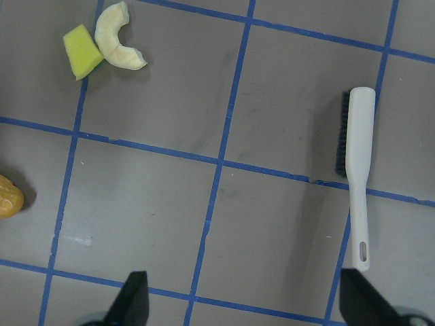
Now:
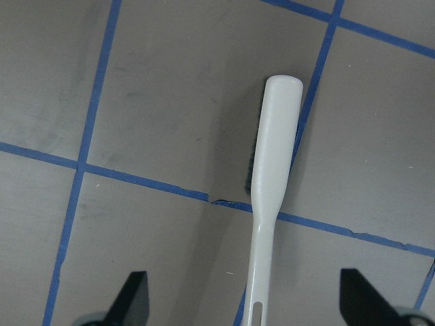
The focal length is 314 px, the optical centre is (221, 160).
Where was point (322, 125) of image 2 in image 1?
[386, 122]
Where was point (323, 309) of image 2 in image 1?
[402, 263]
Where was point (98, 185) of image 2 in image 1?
[231, 174]
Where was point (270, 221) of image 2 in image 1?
[362, 186]
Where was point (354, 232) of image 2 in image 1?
[419, 199]
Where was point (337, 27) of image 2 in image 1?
[388, 54]
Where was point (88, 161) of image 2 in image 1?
[224, 158]
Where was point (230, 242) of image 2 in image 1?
[327, 212]
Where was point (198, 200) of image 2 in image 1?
[302, 182]
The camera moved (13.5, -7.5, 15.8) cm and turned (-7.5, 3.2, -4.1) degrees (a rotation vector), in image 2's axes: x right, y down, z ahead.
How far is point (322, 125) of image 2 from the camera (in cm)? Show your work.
Match in image 1: (386, 122)
Lens distortion: small
Corrected for the turn = (386, 122) rotated by (7.5, -3.2, 4.1) degrees = (371, 92)
Parallax in x = 371 - 322 = 49 px
Pixels from centre = 371 - 221 = 150 px
Depth = (focal length * move right - pixels from centre * move ahead) / parallax = (314 * 13.5 - 150 * 15.8) / 49 = (4239 - 2370) / 49 = 1869 / 49 = 38.1 cm
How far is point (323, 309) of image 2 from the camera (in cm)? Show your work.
Match in image 1: (402, 263)
Lens distortion: small
Corrected for the turn = (402, 263) rotated by (7.5, -3.2, 4.1) degrees = (368, 228)
Parallax in y = 228 - 309 = -81 px
Pixels from centre = 228 - 160 = 68 px
Depth = (focal length * move down - pixels from centre * move ahead) / parallax = (314 * (-7.5) - 68 * 15.8) / (-81) = (-2355 - 1074.4) / (-81) = -3429.4 / (-81) = 42.3 cm
